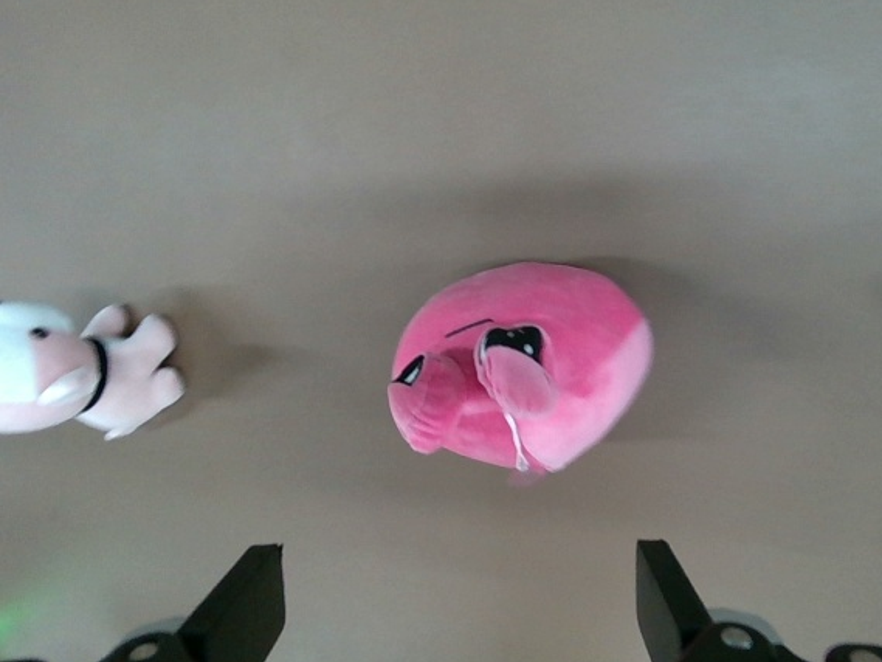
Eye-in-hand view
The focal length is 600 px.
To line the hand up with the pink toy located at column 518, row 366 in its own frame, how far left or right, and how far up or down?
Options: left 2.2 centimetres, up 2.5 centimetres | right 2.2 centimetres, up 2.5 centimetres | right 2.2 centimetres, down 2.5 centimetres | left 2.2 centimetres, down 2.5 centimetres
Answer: right 2.2 centimetres, up 2.5 centimetres
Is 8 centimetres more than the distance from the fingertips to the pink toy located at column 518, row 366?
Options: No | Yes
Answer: No
